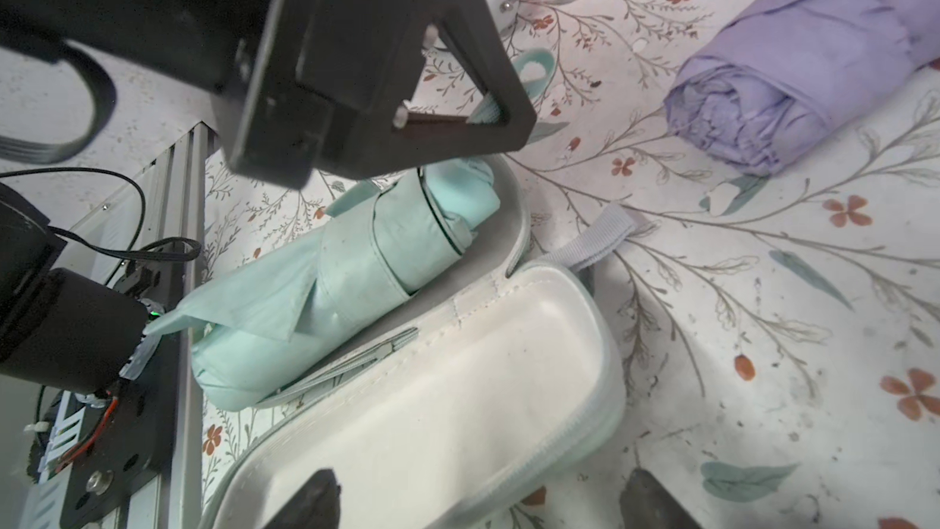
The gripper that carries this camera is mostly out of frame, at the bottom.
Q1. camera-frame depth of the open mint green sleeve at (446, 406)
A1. 165 mm

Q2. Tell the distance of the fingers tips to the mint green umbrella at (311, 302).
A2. 122 mm

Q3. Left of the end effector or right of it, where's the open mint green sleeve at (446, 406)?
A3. left

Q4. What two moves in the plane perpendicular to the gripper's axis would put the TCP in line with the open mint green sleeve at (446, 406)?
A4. left: 15 mm; down: 33 mm

